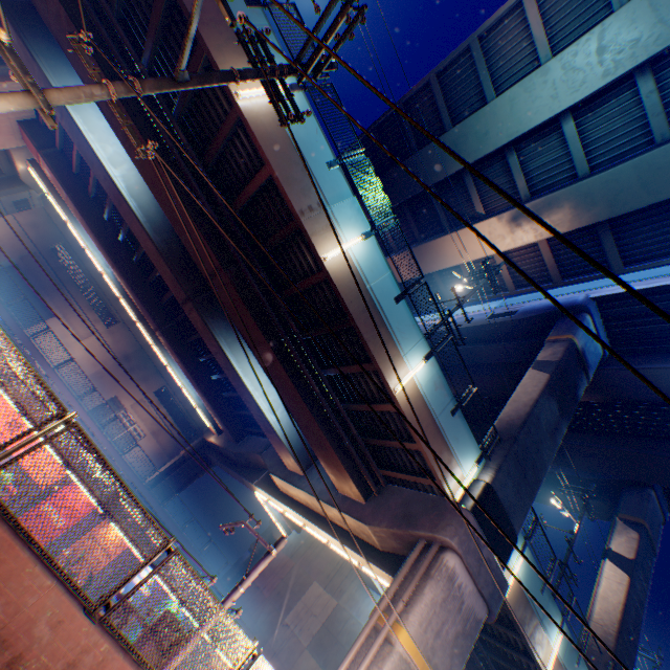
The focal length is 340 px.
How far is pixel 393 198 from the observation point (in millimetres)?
23469

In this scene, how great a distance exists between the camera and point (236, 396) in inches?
1061

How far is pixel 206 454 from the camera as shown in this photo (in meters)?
35.6

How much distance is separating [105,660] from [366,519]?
10369 millimetres

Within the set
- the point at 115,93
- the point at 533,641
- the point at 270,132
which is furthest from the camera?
the point at 533,641

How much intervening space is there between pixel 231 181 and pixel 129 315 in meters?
38.8

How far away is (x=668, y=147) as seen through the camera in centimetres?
1357

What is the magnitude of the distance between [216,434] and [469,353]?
24779 millimetres

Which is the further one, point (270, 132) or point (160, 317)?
point (160, 317)

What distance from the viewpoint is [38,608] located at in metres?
4.33

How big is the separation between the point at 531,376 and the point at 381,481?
9628 millimetres

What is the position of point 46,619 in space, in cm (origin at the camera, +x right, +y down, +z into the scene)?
(-376, 370, 436)

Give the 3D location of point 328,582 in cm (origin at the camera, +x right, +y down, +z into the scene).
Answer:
(-49, 1785, 2416)

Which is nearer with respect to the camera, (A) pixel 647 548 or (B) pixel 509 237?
(B) pixel 509 237

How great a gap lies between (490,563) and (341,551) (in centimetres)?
663

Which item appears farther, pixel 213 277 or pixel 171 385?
pixel 171 385

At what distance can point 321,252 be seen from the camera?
412 inches

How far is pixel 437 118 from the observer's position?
20.5 m

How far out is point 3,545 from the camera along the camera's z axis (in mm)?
4223

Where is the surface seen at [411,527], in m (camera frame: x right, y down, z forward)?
(2.79, 6.96, 12.14)

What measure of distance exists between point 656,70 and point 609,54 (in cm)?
234

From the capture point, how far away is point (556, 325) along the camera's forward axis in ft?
67.4

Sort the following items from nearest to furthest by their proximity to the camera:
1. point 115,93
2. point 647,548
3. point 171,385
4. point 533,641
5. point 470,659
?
point 115,93, point 533,641, point 470,659, point 647,548, point 171,385
